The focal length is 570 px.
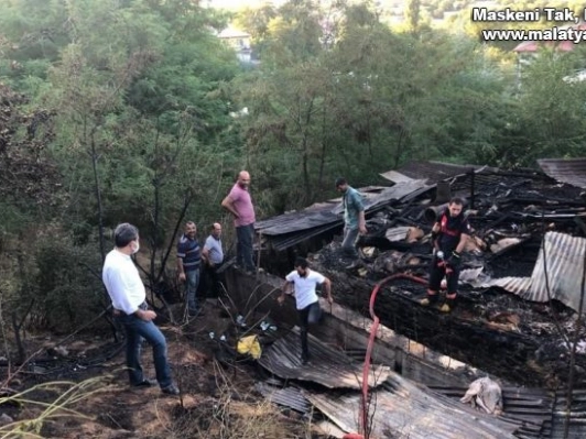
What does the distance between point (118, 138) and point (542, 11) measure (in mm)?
10489

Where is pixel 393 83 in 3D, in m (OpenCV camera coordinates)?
(2.54, -3.43, 14.34)

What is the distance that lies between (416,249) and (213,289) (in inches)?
144

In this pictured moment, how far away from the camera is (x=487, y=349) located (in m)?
6.81

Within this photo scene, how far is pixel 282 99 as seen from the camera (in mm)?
14100

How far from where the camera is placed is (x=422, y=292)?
781 cm

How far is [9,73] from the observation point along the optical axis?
623 inches

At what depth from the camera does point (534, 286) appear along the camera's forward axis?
7.03 m

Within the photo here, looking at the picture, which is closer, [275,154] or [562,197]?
[562,197]

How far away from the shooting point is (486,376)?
6.22m

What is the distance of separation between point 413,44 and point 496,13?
7.61 feet

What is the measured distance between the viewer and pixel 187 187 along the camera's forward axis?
36.4 ft

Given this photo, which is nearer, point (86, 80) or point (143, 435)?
point (143, 435)

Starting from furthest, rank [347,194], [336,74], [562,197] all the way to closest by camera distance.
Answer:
[336,74] > [562,197] > [347,194]

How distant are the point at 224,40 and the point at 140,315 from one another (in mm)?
21379

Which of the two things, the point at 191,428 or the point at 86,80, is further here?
the point at 86,80

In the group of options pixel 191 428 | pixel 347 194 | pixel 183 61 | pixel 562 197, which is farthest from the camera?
pixel 183 61

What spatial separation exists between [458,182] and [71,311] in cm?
763

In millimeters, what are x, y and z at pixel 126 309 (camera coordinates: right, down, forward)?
(-1459, 791, 5091)

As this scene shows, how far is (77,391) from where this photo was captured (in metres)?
5.45

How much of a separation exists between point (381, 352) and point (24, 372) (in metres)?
4.18

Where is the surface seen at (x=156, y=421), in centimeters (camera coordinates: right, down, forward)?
(-119, 178, 510)

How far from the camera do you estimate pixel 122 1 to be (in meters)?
20.0
